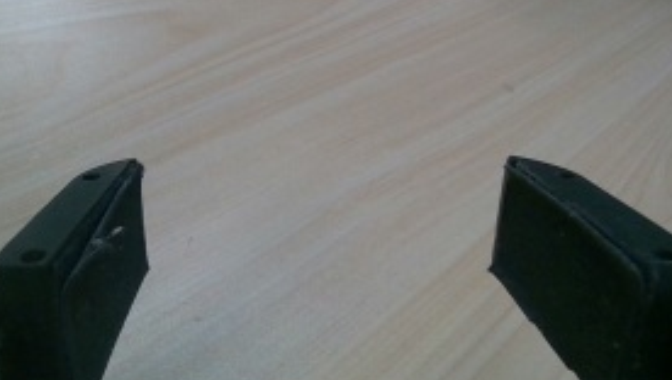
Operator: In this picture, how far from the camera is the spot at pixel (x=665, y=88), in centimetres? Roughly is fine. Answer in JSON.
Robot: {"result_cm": 32}
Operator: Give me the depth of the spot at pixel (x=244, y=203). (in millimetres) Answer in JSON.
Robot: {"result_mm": 175}
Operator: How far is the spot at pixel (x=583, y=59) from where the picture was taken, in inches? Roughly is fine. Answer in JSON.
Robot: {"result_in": 12}
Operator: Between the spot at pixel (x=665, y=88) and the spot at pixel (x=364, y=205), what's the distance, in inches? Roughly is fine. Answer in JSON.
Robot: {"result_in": 9}
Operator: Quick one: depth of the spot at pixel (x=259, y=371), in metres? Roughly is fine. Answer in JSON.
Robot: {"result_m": 0.15}
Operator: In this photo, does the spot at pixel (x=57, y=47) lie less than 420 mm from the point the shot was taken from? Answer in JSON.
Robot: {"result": true}
